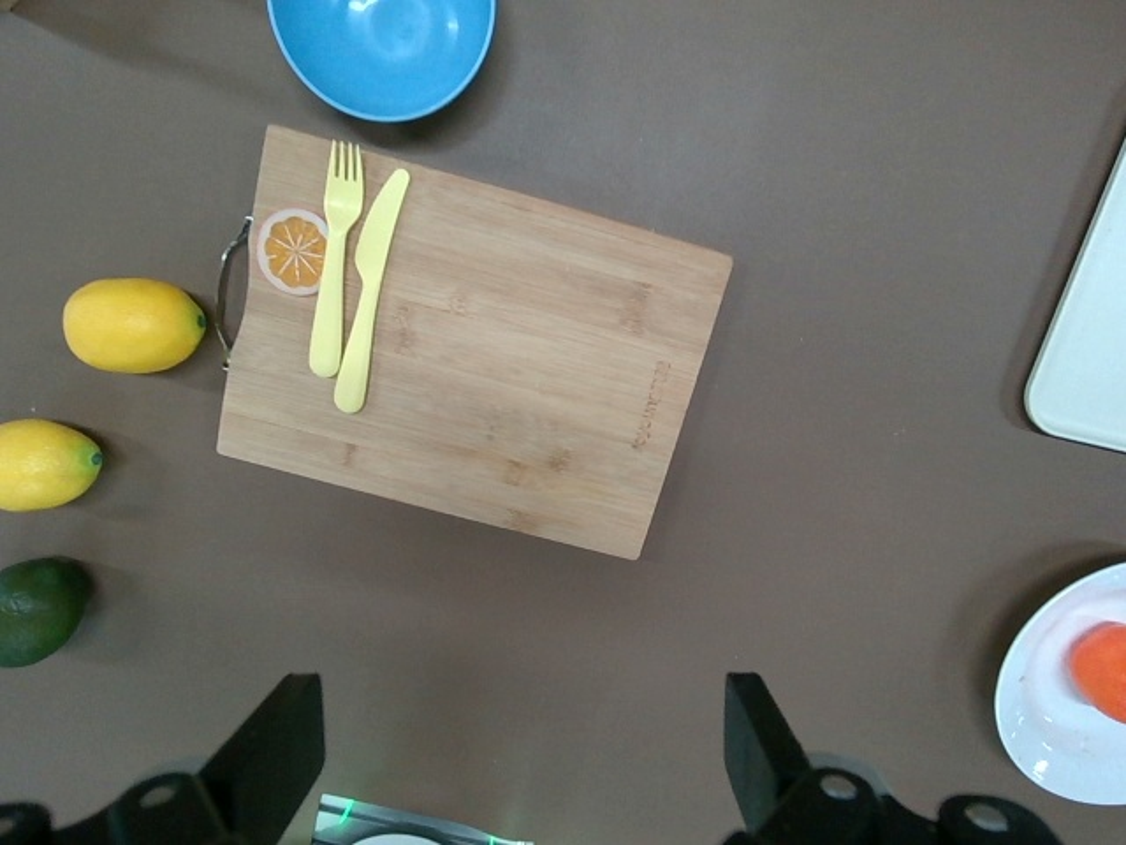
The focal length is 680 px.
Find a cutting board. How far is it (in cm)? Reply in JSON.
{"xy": [546, 326], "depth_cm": 48.3}
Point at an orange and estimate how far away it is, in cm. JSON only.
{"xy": [1096, 661], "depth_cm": 53.6}
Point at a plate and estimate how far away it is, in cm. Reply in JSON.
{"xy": [1068, 747], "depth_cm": 57.2}
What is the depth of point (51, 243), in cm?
47.6
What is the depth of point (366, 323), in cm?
47.8
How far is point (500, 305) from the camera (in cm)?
48.0
